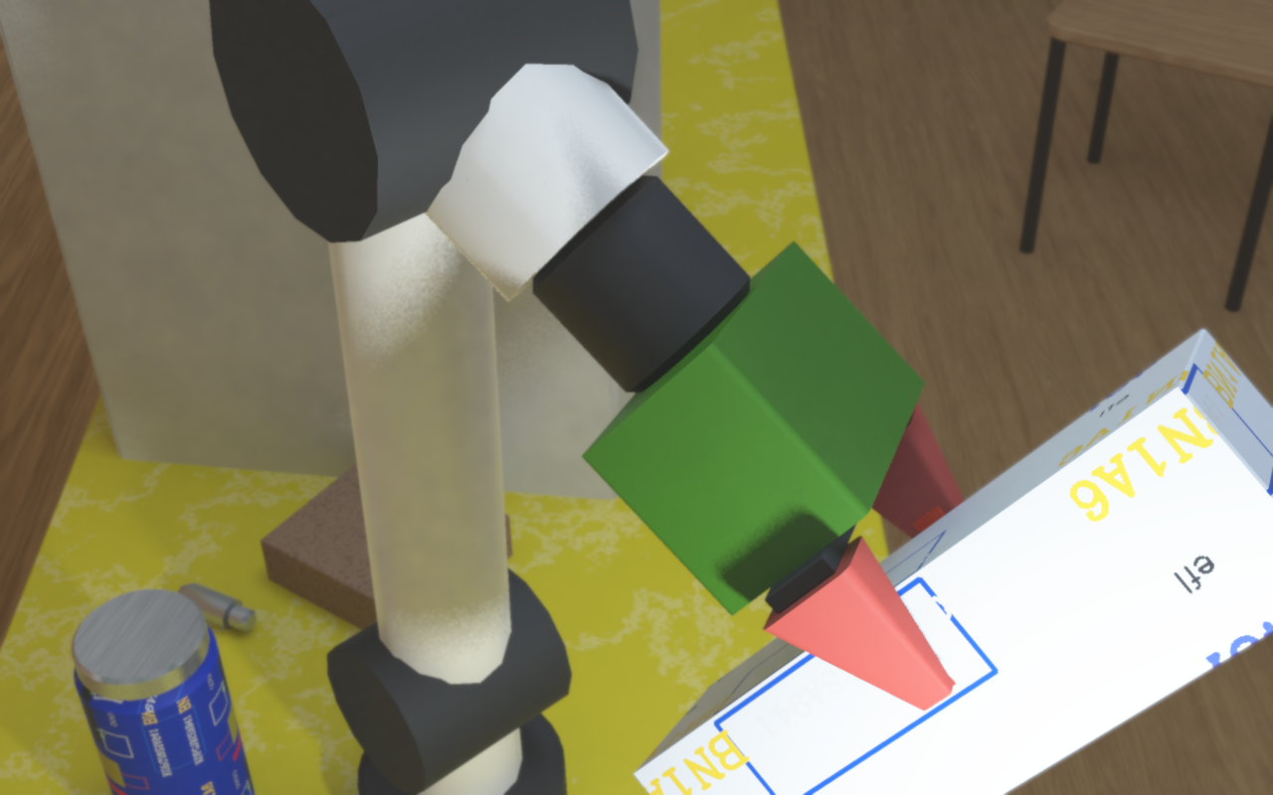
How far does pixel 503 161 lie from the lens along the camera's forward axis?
17.75 inches

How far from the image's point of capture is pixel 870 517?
1.076 m

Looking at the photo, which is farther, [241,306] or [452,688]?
[241,306]

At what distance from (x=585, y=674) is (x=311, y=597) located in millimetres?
182

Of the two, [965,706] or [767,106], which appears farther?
[767,106]

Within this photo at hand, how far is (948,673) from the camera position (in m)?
0.464

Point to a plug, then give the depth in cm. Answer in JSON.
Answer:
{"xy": [220, 607], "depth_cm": 99.5}

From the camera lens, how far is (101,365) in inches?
42.72

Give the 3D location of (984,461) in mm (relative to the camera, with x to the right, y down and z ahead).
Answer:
(546, 101, 2567)

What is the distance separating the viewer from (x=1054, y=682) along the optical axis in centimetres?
45.2

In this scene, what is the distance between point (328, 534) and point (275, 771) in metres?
0.161

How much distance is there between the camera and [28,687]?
97.1 centimetres

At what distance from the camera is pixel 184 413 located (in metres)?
1.101

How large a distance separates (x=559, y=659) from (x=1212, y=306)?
7.671 ft

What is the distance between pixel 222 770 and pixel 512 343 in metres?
0.321

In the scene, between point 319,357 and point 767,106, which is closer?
point 319,357

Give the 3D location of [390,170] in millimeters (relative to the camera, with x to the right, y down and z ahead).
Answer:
(-66, -61, 437)

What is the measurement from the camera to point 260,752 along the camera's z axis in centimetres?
92.9
